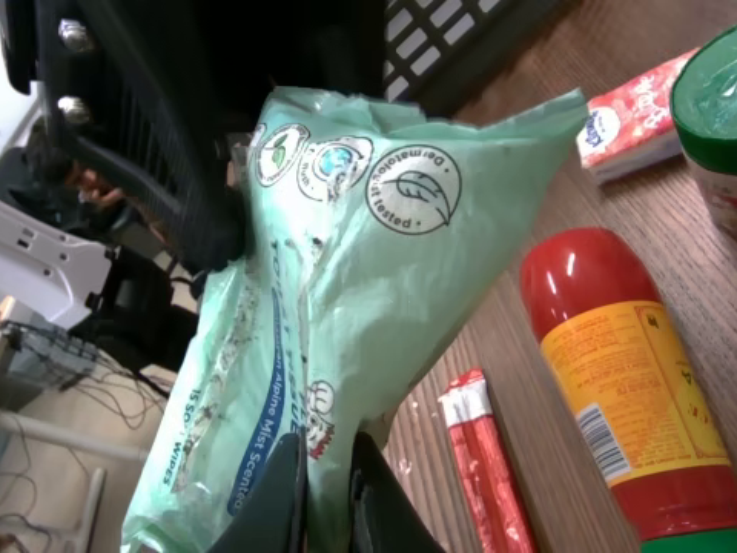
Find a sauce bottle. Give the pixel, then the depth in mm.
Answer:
(627, 400), 215 mm

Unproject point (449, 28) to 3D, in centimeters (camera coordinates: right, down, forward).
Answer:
(6.8, -21.1, 42.7)

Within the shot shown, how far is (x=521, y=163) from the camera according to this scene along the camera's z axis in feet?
0.251

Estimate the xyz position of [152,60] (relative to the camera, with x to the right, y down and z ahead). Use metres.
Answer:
(-0.044, -0.044, 0.097)

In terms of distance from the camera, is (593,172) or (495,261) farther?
(593,172)

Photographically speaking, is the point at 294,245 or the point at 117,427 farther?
the point at 117,427

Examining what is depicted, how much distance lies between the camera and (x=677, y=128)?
0.225m

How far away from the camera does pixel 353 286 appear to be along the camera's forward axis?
75 mm

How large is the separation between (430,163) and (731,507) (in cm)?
19.9

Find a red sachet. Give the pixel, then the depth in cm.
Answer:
(479,460), 28.8 cm

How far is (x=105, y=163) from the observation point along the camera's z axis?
12.2 cm

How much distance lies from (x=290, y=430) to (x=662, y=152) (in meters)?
0.299

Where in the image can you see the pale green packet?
(335, 260)

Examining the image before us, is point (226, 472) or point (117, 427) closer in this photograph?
point (226, 472)

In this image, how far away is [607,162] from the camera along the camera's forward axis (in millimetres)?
312

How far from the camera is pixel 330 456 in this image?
0.070 meters

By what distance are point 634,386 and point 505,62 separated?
337 millimetres

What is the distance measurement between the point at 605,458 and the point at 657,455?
21 millimetres

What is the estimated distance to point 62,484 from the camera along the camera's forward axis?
2.351m

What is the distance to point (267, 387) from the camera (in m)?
0.093
